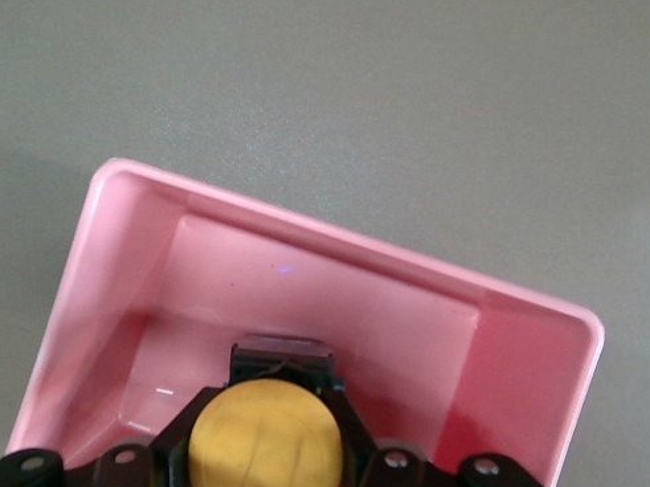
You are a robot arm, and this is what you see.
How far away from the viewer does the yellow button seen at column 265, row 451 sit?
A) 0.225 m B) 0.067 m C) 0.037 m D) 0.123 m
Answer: D
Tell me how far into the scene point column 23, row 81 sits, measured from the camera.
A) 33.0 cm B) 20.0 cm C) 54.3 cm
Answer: B
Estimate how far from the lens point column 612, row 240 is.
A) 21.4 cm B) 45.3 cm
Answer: A
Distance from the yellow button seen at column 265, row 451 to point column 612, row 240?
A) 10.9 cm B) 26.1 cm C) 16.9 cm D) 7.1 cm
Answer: C
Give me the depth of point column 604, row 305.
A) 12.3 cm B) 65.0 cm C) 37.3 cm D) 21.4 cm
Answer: D
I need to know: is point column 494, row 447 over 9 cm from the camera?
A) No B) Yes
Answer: B
